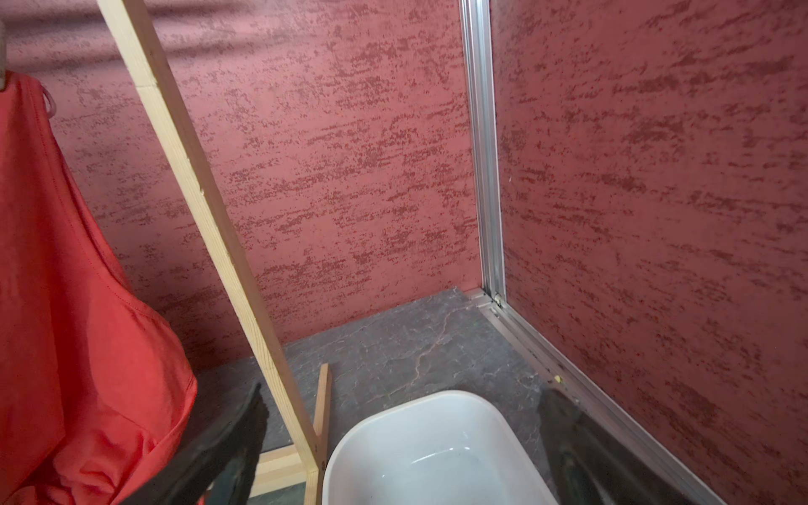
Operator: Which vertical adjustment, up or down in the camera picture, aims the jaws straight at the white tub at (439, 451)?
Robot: Down
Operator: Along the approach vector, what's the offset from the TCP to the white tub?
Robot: 111 mm
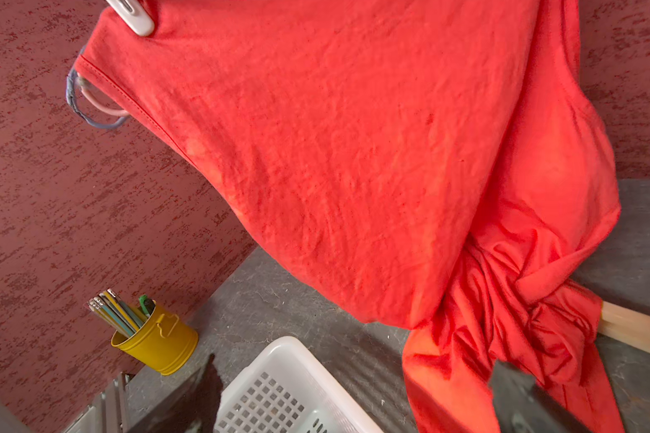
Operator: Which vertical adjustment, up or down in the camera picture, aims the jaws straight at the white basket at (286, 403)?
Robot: Down
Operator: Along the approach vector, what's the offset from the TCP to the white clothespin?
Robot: 144 mm
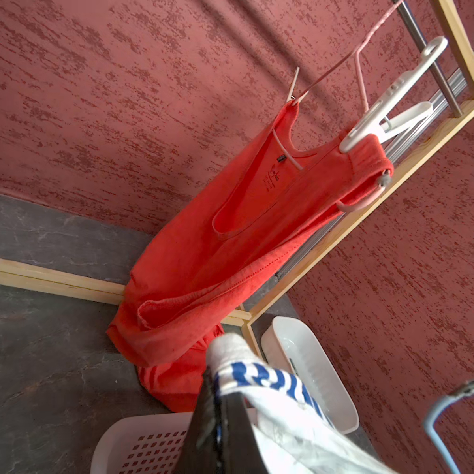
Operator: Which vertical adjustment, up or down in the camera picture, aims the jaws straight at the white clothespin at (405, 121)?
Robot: Up
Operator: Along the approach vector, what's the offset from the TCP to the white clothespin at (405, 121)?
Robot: 138 mm
